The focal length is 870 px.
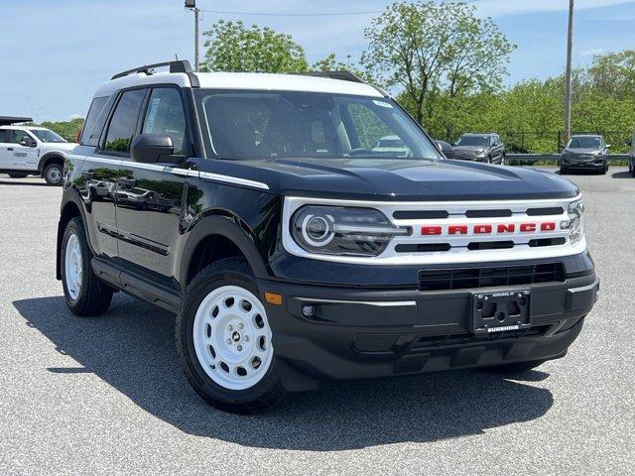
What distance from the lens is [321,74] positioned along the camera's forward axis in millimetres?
6453

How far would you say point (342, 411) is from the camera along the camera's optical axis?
15.0 ft

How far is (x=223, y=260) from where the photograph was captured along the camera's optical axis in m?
4.53

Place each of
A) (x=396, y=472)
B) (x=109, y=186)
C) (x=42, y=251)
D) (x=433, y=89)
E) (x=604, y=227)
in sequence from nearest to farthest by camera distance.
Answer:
(x=396, y=472) → (x=109, y=186) → (x=42, y=251) → (x=604, y=227) → (x=433, y=89)

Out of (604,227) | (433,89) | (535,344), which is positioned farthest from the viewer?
(433,89)

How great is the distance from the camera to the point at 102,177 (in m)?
6.26

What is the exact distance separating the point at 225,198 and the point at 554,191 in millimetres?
1681

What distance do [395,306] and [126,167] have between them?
8.69 feet

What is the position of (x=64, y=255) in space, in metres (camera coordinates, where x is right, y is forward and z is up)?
(-2.08, 7.19, -0.14)

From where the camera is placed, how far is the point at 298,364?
13.4ft

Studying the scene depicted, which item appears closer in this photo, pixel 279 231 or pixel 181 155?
pixel 279 231

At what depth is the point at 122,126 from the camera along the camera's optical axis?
6355mm

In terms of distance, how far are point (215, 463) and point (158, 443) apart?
382 millimetres

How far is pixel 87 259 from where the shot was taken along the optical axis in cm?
665

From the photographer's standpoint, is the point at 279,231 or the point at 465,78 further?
the point at 465,78

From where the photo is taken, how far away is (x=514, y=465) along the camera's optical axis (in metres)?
3.81

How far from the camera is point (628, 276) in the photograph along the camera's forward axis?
9.20 metres

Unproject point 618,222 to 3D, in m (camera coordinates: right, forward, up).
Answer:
(5.28, 15.30, 0.27)

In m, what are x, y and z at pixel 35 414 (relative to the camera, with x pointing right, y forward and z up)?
(-1.45, 4.48, -0.90)

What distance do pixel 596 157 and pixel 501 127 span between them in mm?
23195

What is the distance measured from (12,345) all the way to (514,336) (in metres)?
3.49

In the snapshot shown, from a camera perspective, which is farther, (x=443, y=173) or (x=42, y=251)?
(x=42, y=251)

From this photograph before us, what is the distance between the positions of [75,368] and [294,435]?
1827 mm
